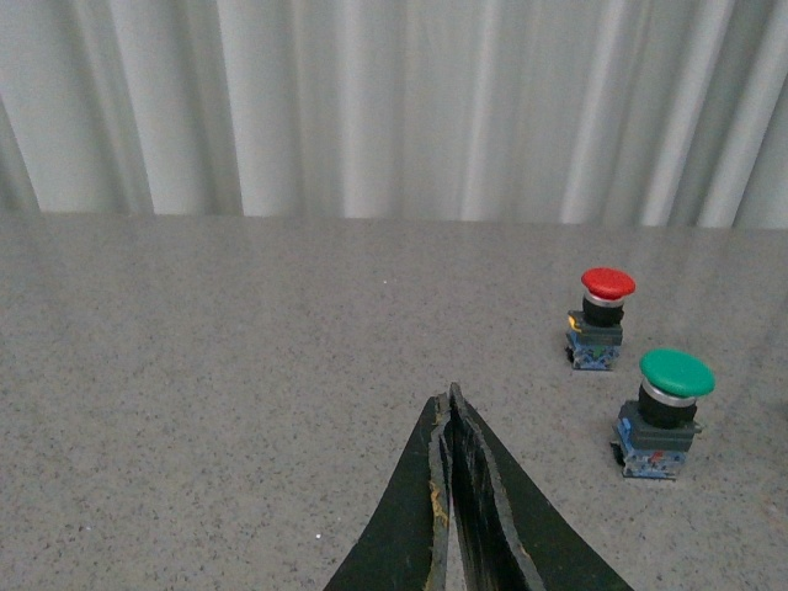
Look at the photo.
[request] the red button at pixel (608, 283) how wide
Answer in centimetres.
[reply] roughly 3.6 centimetres
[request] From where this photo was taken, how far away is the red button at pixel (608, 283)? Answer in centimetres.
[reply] roughly 35.4 centimetres
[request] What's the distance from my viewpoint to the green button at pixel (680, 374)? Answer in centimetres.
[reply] roughly 26.7 centimetres
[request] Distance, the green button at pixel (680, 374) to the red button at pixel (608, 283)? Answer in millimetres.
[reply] roughly 103 millimetres
